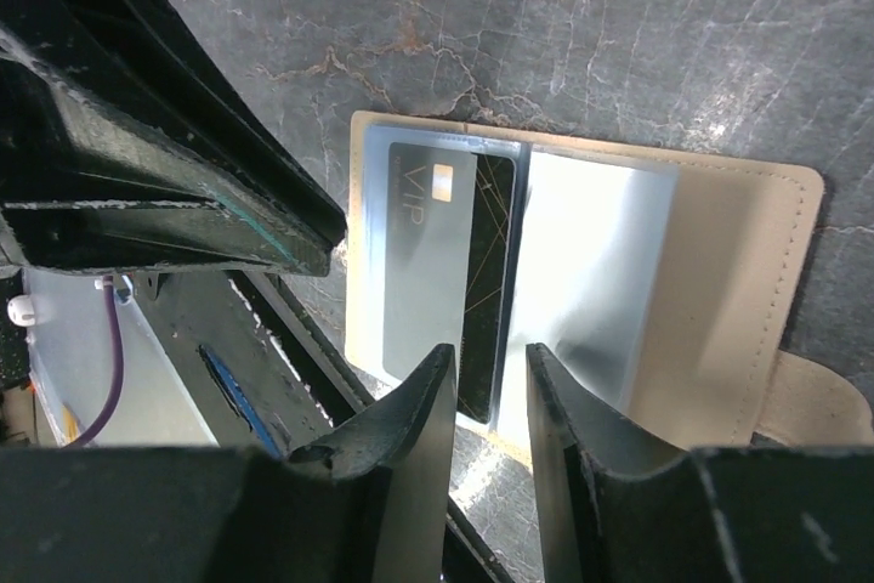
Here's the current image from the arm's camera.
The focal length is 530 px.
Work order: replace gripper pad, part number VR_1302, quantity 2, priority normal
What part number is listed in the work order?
VR_1302

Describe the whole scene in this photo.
A beige card holder with stitched edges lies on a dark grey surface with pale, crack-like veins, showing clear plastic sleeves with a grey card and a dark card inside. Two black gripper jaws reach in from the bottom edge. More worn black equipment and a purple cable are on the left.

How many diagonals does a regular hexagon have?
Nine

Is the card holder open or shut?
Open, lying flat

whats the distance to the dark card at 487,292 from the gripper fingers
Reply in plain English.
From the fingertips, the distance to the dark card at 487,292 comes to 23 mm.

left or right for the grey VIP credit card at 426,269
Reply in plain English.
Relative to the end effector, the grey VIP credit card at 426,269 falls on the left.

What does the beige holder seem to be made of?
It seems to be made of leather or imitation leather.

